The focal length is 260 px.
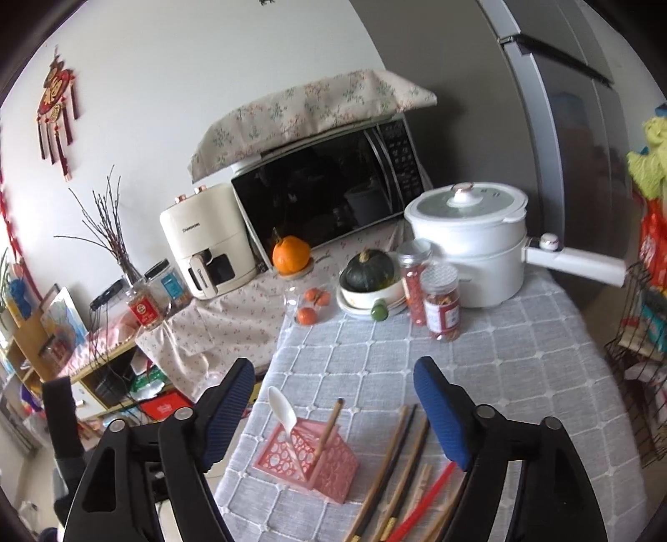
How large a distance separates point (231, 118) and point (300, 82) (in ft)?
1.437

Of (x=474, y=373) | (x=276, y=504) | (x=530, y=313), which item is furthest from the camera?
(x=530, y=313)

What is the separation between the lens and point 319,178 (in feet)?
1.788

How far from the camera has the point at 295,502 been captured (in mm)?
247

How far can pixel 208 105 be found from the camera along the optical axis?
624 mm

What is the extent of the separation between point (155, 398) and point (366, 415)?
37.76 inches

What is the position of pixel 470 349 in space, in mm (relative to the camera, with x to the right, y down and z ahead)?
(211, 88, 358)

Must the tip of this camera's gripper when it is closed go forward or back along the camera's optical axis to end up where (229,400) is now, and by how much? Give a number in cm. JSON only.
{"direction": "back", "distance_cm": 4.0}

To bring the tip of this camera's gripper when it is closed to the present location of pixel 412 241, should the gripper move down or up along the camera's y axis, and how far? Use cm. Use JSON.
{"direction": "up", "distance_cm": 12.2}

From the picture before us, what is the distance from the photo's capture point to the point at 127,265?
0.721 m

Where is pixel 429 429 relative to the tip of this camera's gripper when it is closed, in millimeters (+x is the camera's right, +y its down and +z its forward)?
(120, 139, 153)

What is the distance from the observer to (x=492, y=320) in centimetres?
38.0

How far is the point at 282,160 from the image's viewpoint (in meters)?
0.504

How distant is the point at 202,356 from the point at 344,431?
1.803 feet

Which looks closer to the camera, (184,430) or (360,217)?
(184,430)

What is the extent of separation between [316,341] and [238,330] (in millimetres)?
308

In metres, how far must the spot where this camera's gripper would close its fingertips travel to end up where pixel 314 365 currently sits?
0.341

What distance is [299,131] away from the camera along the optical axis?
46.7 cm

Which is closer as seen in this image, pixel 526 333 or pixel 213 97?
pixel 526 333

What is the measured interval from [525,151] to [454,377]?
0.502m

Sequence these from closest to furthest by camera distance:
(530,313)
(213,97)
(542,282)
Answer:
(530,313)
(542,282)
(213,97)

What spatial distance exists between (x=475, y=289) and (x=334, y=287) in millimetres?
305

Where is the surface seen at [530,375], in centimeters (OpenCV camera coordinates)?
(27.1, 11.5, 27.0)

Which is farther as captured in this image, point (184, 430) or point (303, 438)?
point (303, 438)

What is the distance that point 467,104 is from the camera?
0.460 metres

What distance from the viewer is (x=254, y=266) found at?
697mm

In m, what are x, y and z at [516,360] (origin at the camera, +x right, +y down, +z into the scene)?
(0.266, 0.098, 0.301)
